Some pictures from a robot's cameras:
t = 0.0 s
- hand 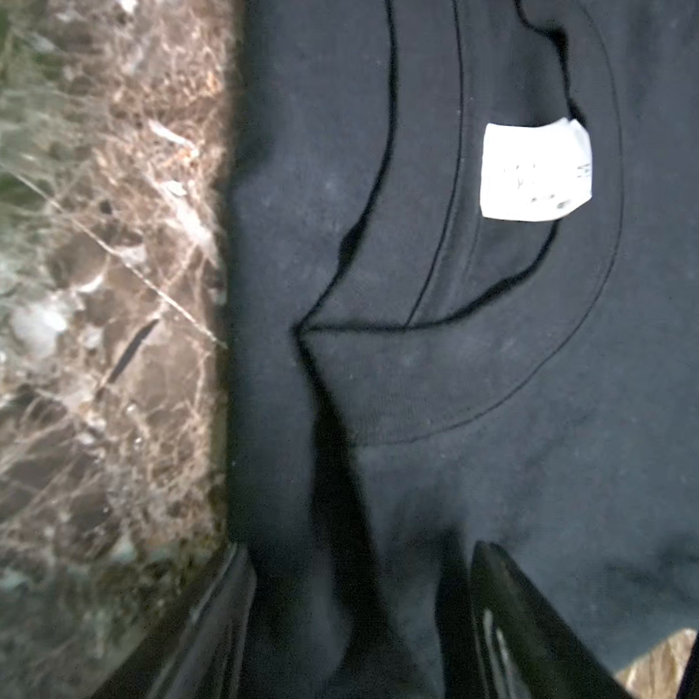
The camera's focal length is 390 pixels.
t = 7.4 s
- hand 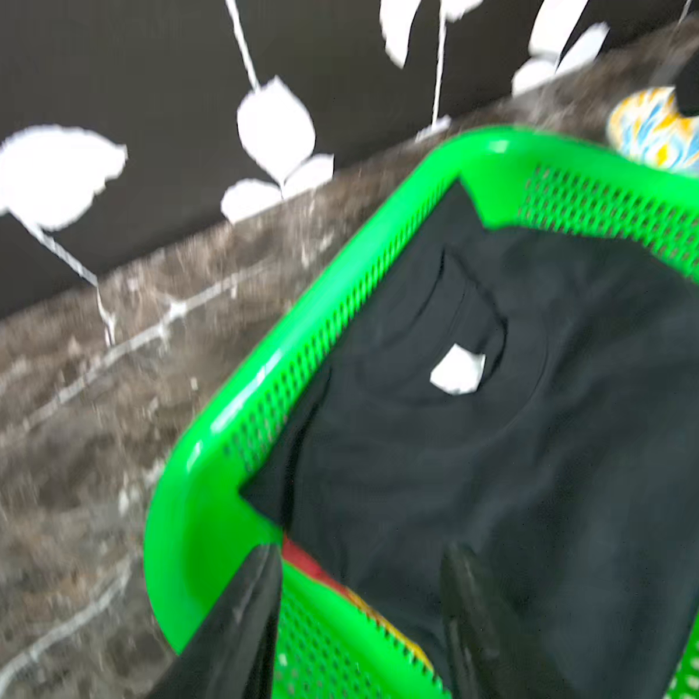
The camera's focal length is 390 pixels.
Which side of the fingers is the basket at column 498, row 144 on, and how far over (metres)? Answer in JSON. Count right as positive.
{"right_m": 0.101}

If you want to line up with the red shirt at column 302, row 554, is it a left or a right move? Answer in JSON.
{"answer": "left"}

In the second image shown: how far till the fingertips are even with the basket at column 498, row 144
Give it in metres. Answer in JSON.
{"answer_m": 0.252}

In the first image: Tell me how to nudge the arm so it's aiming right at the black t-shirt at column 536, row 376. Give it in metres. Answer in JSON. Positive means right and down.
{"right_m": 0.050, "down_m": -0.030}

